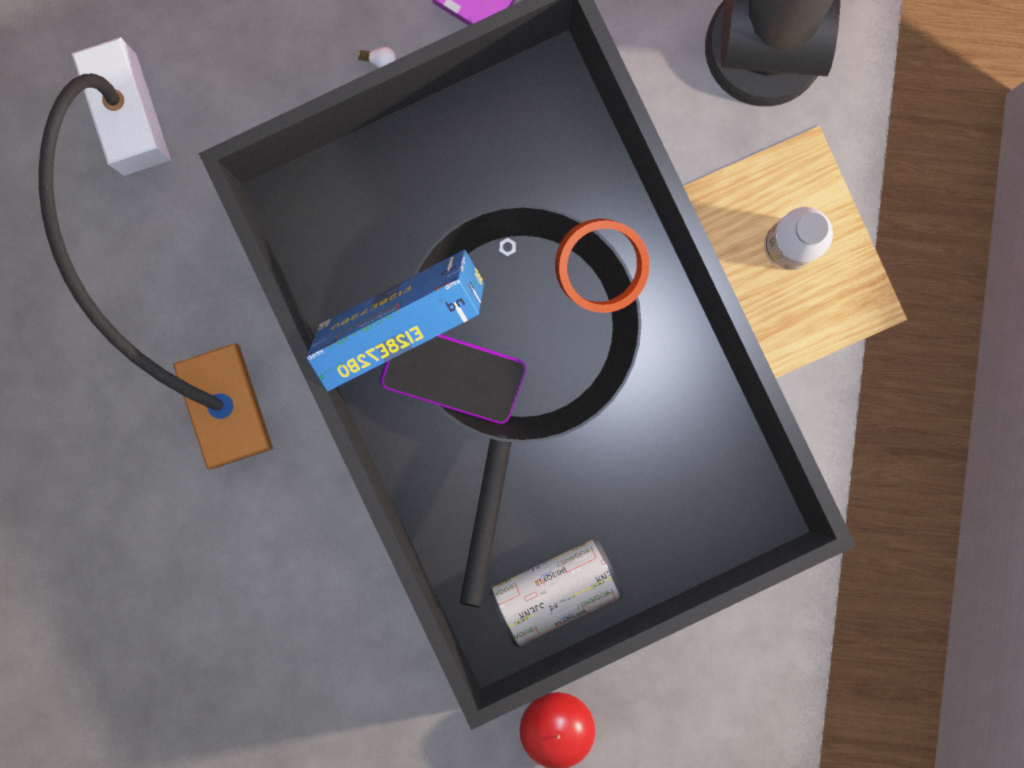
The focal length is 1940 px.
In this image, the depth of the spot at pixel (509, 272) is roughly 1.99 meters.
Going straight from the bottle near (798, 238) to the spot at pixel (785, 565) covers 0.31 meters.
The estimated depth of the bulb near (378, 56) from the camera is 1.99 meters.
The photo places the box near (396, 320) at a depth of 1.80 meters.
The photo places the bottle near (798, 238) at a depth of 1.86 meters.
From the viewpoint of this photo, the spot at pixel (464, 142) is 2.00 meters away.
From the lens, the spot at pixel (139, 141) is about 1.92 meters away.
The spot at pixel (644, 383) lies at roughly 2.00 meters from the camera.
